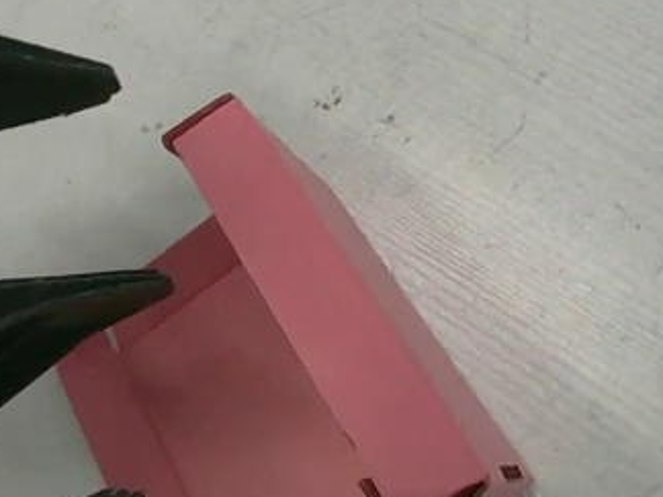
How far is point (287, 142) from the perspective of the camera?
12.03 inches

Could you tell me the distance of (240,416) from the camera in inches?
11.23

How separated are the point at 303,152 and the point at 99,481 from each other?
0.142m

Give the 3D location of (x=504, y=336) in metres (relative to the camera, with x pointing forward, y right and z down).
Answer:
(0.264, 0.056, 0.028)

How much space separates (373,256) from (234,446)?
82 mm

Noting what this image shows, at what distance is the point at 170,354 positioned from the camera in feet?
0.980

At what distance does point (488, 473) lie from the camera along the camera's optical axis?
0.584ft

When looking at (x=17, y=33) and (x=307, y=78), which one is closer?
(x=307, y=78)

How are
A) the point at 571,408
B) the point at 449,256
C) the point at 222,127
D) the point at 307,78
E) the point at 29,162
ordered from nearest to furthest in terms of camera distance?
the point at 222,127
the point at 571,408
the point at 449,256
the point at 307,78
the point at 29,162

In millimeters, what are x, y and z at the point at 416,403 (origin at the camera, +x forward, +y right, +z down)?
(184, 19, 35)

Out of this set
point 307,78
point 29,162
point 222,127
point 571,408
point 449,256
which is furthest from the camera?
point 29,162

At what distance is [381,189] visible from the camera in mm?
289

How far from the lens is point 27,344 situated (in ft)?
0.673

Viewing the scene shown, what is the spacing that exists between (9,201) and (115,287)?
15.1 cm

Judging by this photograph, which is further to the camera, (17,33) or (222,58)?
(17,33)

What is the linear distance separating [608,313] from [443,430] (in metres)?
0.099

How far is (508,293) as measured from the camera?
0.267 m

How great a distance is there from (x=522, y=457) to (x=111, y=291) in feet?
0.443

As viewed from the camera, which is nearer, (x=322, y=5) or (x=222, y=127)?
(x=222, y=127)

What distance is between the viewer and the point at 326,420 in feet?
0.905

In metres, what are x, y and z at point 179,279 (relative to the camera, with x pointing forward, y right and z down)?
(0.305, -0.057, 0.011)

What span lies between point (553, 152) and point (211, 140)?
0.122m

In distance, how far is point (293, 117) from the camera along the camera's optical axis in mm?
307
